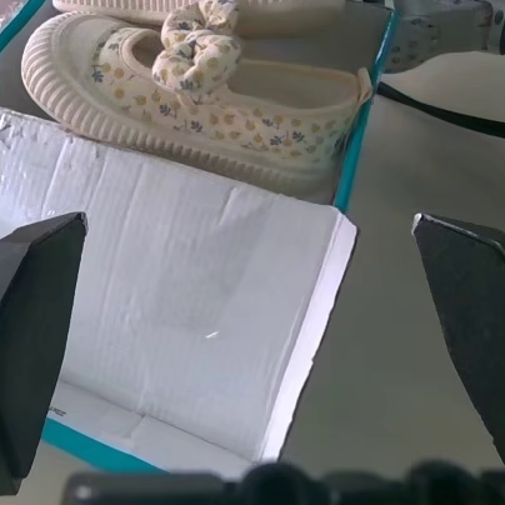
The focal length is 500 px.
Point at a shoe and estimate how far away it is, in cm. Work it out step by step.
Position in the image: (176, 95)
Edges: (35, 32), (352, 123)
Size in pixels = √((352 - 35)² + (123 - 32)²) = 330 px
Physical size ≈ 14.9 cm
Depth = focal length · physical size / size in pixels = 500 · 14.9 / 330 = 22.6 cm
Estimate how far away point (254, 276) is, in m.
0.213
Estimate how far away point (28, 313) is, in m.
0.071
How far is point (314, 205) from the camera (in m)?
0.205
